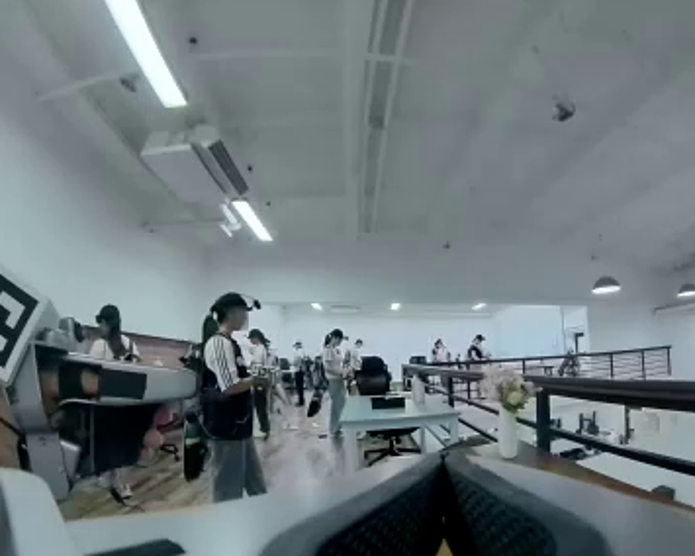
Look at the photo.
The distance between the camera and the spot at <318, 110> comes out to 9.1 feet.
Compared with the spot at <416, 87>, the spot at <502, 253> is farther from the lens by 7.5 feet.
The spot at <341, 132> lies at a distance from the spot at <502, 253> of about 11.1 feet.
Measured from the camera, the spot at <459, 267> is 15.7 feet away.
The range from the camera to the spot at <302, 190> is 13.7 feet.
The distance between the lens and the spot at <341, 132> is 9.9 feet.
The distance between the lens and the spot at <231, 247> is 18.8 feet.
